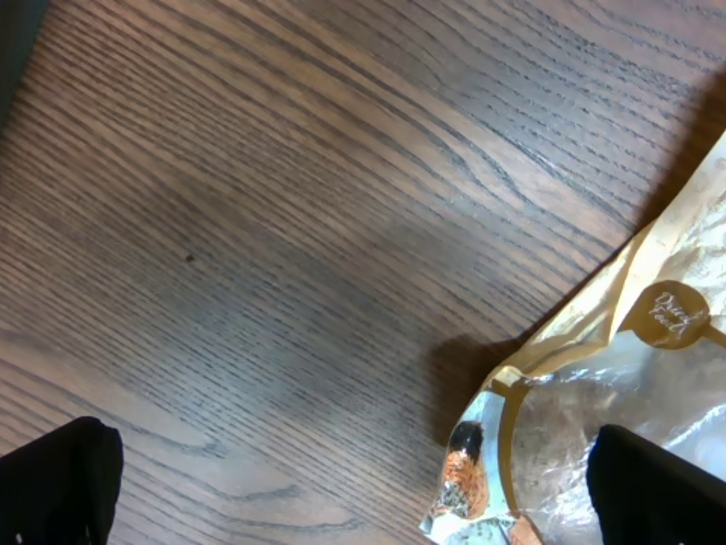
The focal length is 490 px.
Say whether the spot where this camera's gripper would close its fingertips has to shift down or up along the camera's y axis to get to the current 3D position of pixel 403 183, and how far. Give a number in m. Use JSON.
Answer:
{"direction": "up", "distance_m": 0.066}

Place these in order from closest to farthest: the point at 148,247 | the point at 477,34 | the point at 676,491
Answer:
the point at 676,491 < the point at 477,34 < the point at 148,247

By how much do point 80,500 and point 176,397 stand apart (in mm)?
121

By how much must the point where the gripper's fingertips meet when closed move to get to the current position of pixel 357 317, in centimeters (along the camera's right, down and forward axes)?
(0.1, -1.7, 9.6)

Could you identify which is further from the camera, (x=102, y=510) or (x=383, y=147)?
(x=383, y=147)

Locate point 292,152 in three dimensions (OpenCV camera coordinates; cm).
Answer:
(-2.6, -4.4, 17.8)

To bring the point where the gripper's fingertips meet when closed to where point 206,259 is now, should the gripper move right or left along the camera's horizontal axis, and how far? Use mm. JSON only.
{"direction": "left", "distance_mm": 57}

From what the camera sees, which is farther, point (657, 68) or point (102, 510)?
point (657, 68)

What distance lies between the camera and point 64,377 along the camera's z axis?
20.3 cm

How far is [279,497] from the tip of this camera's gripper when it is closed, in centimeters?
13.8

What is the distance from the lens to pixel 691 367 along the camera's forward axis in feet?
0.526

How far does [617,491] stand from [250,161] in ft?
0.488

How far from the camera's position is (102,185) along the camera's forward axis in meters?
0.183

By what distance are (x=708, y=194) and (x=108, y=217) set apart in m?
0.215

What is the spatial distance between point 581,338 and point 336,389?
0.314 feet

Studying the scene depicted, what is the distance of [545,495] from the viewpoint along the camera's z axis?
0.536 feet

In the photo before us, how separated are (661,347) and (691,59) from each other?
0.097 m

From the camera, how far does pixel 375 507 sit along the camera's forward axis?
212mm

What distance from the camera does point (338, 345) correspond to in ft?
0.638

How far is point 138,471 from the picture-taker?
0.212 m

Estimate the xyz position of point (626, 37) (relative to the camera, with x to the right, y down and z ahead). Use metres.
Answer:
(0.088, -0.078, 0.165)

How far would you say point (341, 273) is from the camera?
18.8 cm

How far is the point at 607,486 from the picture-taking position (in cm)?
9.1

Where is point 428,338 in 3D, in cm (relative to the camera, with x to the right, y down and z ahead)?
(2.5, 2.6, 19.2)

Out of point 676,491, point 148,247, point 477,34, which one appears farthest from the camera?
point 148,247

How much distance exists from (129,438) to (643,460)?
0.199 meters
